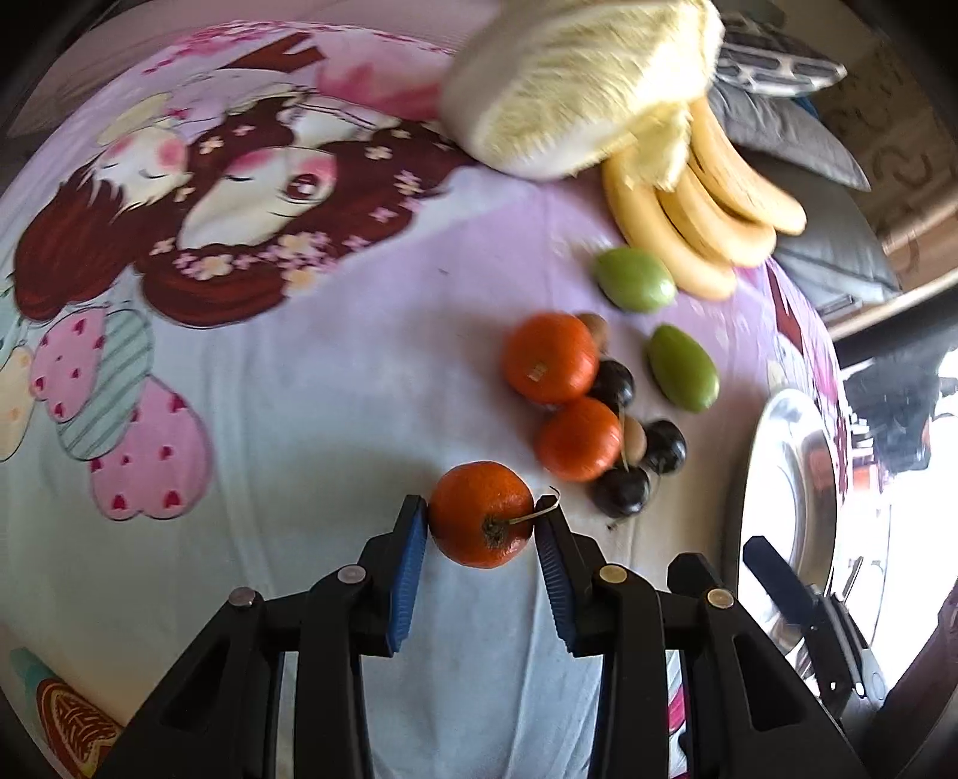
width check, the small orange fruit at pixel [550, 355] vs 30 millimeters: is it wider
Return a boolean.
true
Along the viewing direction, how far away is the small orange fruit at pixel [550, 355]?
approx. 14.1 centimeters
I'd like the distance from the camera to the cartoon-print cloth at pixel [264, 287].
approx. 13.6 centimeters
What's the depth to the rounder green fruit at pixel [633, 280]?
approx. 18.1 centimeters
